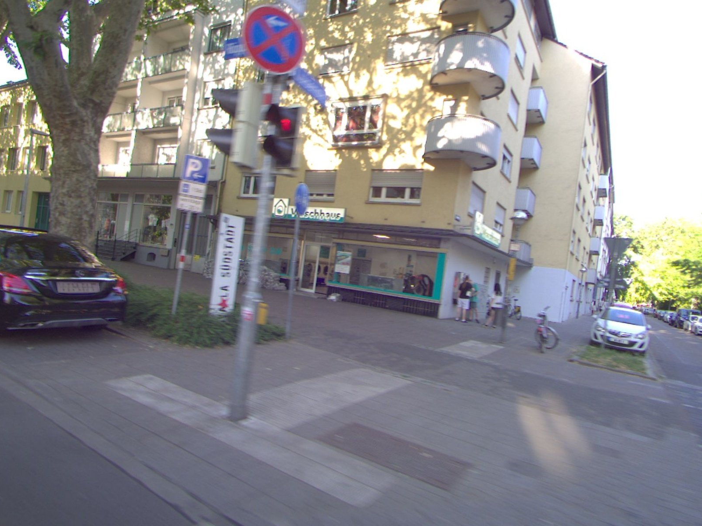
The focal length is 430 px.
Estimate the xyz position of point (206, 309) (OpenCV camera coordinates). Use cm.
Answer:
(-240, 75, 726)

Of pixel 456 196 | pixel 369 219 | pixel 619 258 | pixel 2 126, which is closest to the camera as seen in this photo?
pixel 619 258

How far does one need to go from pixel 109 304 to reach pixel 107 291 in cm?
19

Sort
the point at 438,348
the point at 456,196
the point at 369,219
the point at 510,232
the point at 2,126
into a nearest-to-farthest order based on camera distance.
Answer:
the point at 438,348 → the point at 456,196 → the point at 369,219 → the point at 510,232 → the point at 2,126

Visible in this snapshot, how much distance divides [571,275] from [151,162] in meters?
27.3

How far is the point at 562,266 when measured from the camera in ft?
80.5

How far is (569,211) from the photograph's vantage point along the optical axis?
80.7ft

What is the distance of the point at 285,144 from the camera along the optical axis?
3779mm

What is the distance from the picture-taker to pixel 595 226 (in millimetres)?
41275

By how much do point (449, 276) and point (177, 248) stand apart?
1589 centimetres

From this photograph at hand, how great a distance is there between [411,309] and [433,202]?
4006mm

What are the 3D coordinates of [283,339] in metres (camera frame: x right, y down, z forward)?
(-1.28, 1.41, 8.22)

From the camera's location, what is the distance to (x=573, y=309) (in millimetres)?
31409

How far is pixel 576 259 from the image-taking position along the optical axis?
29.1m

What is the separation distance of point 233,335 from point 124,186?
2302 centimetres

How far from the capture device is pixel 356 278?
22.3 m

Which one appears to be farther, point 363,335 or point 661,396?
point 363,335

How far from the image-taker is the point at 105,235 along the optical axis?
1280 inches

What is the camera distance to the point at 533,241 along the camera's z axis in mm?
25490

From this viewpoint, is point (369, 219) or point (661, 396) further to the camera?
point (369, 219)

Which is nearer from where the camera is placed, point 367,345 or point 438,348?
point 367,345

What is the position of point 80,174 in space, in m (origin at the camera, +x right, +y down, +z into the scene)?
(-5.59, -1.76, 9.12)

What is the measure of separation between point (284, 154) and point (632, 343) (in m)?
14.6
